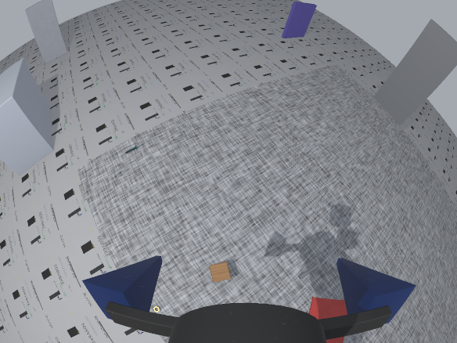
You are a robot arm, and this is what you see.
does pixel column 246, row 175 fall within 0.15 metres of gripper tips
Return a boolean. false
does the hex key at column 311, row 268 fall within 0.2 metres of gripper tips
Return a boolean. false
does the block at column 220, row 272 fall within 0.1 metres of gripper tips
Return a boolean. false
does pixel column 139, row 186 fall within 0.2 metres of gripper tips
Return a boolean. false
does pixel column 264, row 301 fall within 0.13 metres of gripper tips
Return a boolean. false
